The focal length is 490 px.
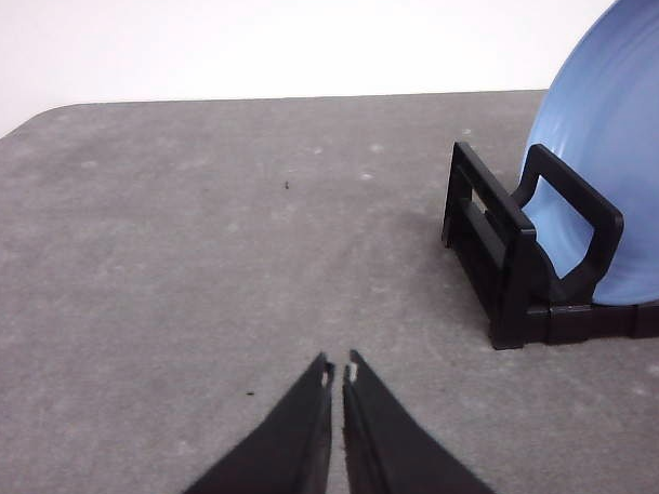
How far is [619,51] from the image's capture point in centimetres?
32.8

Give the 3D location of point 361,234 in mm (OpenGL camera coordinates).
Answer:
(26, 10, -390)

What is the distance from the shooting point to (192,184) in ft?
1.565

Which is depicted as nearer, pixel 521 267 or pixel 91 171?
pixel 521 267

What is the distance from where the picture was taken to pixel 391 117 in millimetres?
621

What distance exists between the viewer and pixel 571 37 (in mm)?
662

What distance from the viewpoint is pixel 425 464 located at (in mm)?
76

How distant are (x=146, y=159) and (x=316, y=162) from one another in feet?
0.603

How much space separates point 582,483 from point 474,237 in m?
0.154

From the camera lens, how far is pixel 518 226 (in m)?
0.241

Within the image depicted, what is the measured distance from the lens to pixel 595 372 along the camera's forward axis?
10.36 inches

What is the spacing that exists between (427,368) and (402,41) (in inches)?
20.82

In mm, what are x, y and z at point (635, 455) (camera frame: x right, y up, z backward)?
(139, -95, -221)

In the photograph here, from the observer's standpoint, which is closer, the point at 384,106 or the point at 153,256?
the point at 153,256

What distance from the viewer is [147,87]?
0.704m

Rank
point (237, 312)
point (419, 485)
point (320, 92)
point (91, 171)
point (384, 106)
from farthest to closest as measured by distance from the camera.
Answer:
point (320, 92), point (384, 106), point (91, 171), point (237, 312), point (419, 485)

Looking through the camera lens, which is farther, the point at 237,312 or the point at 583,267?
the point at 237,312

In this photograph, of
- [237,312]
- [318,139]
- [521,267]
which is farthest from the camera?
[318,139]

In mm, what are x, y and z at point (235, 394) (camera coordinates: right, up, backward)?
(-49, -77, -259)

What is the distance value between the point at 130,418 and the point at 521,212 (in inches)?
8.79

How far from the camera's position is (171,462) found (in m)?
0.228

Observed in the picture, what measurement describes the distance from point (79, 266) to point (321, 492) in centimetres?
32.7

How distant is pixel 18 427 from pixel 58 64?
1.969 feet
